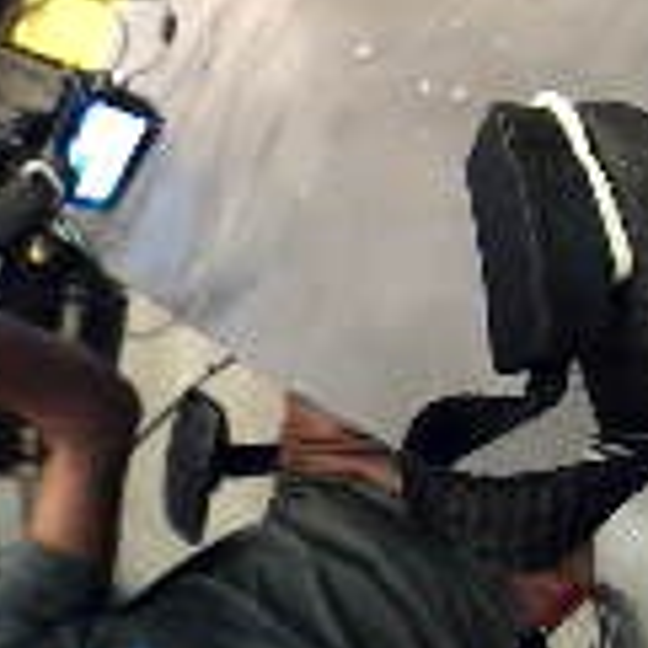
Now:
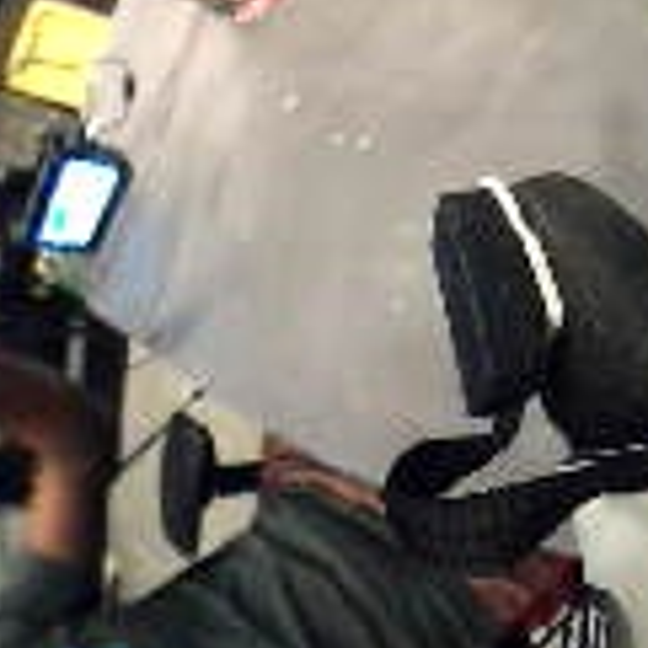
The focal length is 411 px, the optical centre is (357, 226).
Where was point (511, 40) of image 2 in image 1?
[616, 4]
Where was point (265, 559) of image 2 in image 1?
[298, 555]
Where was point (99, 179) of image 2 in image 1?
[125, 128]
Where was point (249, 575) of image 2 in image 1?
[279, 572]
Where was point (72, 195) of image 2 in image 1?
[94, 143]
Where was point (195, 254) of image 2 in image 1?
[238, 211]
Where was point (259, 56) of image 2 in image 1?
[328, 1]
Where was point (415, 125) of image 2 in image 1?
[512, 81]
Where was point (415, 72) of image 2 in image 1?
[511, 27]
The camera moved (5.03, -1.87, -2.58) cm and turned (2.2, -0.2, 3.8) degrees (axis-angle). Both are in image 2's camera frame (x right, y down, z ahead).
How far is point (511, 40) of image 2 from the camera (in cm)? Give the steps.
In image 1: (616, 4)
Lens distortion: too large to triangulate
Estimated depth ≈ 22.9 cm
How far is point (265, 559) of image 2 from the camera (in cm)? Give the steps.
In image 1: (298, 555)
Lens distortion: too large to triangulate
Estimated depth ≈ 32.6 cm
